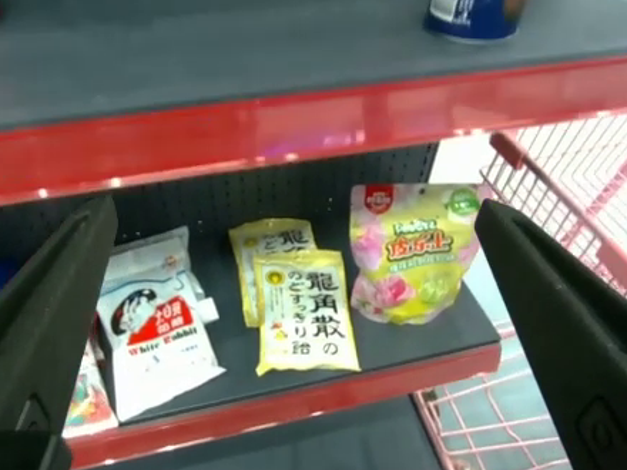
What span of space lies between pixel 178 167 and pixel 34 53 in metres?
0.153

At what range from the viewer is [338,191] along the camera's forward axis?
77.0 cm

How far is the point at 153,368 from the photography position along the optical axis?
561 millimetres

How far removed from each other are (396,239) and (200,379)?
0.297m

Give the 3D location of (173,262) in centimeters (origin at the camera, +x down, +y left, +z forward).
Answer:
(4.0, 19.8, 64.4)

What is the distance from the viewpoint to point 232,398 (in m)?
0.569

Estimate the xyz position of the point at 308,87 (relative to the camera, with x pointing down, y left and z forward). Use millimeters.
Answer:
(-89, 3, 285)

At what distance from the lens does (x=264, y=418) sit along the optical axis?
0.592 m

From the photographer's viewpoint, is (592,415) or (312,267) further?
(312,267)

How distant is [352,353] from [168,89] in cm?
43.6

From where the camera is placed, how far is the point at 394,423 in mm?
961

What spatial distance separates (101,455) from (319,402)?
0.898 feet

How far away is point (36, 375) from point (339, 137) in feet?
0.805

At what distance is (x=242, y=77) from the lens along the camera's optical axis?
0.290m

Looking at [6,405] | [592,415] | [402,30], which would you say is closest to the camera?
[6,405]

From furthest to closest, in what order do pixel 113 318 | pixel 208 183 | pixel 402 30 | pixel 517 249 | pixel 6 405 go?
pixel 208 183
pixel 113 318
pixel 402 30
pixel 517 249
pixel 6 405

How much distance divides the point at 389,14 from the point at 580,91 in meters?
0.147

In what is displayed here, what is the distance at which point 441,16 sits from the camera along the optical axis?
0.338 meters

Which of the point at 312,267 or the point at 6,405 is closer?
the point at 6,405

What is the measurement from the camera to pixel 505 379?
1.071 meters

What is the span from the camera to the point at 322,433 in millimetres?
933

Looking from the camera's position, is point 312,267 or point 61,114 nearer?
point 61,114

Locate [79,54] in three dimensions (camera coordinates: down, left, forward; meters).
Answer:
(-0.126, 0.164, 0.312)
